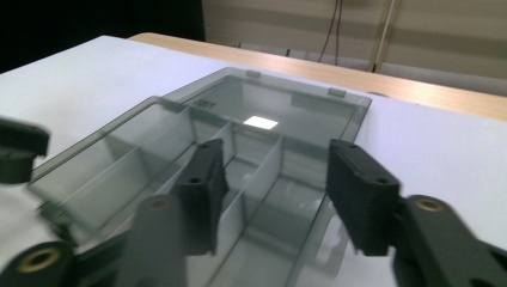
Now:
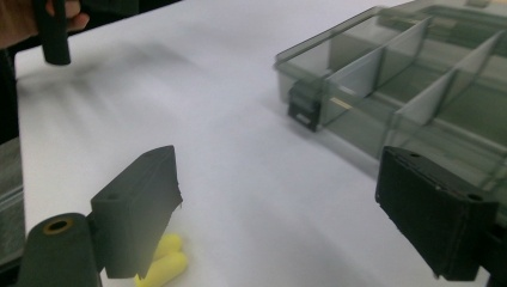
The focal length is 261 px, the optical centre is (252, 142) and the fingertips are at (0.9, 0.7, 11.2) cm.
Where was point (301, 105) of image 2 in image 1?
[52, 226]
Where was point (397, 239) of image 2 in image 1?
out of view
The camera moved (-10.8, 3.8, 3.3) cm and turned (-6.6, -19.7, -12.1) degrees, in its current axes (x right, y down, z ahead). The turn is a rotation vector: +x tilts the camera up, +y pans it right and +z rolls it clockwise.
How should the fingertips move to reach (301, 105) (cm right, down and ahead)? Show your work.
In image 1: (52, 226)
Lens distortion: small
With the camera's turn undone = (52, 226) rotated by (6.6, 19.7, 12.1) degrees = (163, 156)
Disparity in x = 163 - 301 = -138 px
Pixels from centre = 163 - 252 = -89 px
Depth = (focal length * move right - pixels from centre * move ahead) / disparity = (261 * (-10.8) - (-89) * 3.3) / (-138) = (-2818.8 - (-293.7)) / (-138) = -2525.1 / (-138) = 18.3 cm
Right of the camera = (x - centre x) * depth / focal length = (301 - 252) * 18.3 / 261 = 3.4 cm
Down from the camera = (y - centre y) * depth / focal length = (105 - 142) * 18.3 / 261 = -2.6 cm
Offset = (right, down, depth) - fingertips = (3.4, -2.6, 18.3) - (0.9, 0.7, 11.2) = (2.5, -3.3, 7.1) cm
Between the fingers? no
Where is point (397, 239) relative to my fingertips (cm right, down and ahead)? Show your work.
In image 1: out of view, so can't triangulate
Estimated depth ~ 13.1 cm
Right of the camera = (x - centre x) * depth / focal length = (397 - 252) * 13.1 / 261 = 7.3 cm
Down from the camera = (y - centre y) * depth / focal length = (239 - 142) * 13.1 / 261 = 4.9 cm
Offset = (right, down, depth) - fingertips = (7.3, 4.9, 13.1) - (0.9, 0.7, 11.2) = (6.4, 4.2, 1.9) cm
Between the fingers? no
